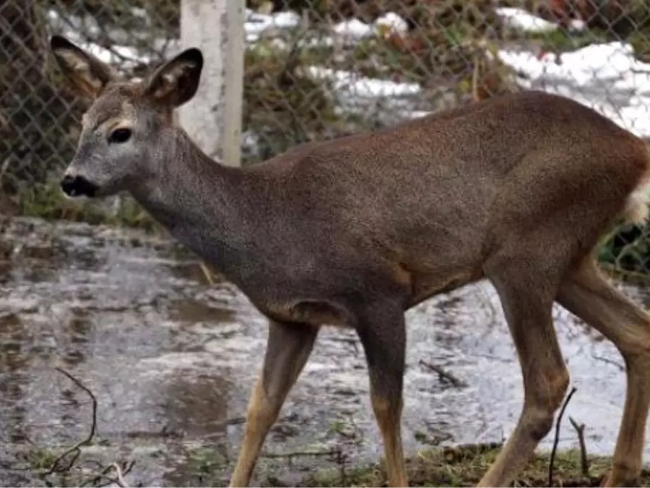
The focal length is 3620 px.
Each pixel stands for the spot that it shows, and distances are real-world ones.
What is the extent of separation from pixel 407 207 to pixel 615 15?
315 inches

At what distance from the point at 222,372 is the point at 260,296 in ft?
8.93

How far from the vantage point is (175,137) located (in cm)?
1151

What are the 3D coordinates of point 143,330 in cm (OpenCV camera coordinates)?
(-75, 36, 1503)

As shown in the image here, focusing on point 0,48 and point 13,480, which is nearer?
point 13,480

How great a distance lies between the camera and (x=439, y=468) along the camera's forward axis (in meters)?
11.6

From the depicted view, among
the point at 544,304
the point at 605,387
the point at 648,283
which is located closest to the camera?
the point at 544,304

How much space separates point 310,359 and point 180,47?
428 centimetres

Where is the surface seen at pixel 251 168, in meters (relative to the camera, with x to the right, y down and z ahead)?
(-0.24, -0.25, 11.76)

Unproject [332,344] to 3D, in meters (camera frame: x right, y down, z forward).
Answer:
(0.03, 0.41, 14.81)

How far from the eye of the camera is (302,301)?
1095 centimetres

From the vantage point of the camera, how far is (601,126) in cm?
1139

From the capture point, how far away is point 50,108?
19744 millimetres

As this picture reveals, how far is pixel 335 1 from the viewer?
19.6 meters

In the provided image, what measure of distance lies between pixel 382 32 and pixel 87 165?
8.57 m

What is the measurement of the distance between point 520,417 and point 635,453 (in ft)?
1.28

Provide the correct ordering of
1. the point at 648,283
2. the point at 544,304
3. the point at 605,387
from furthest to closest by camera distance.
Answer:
1. the point at 648,283
2. the point at 605,387
3. the point at 544,304

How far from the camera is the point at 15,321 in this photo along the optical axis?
1504cm

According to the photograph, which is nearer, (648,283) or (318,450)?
(318,450)

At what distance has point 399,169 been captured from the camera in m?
11.3

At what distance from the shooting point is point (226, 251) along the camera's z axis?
37.0 ft

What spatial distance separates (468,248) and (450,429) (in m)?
1.61

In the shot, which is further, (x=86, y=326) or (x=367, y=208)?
(x=86, y=326)
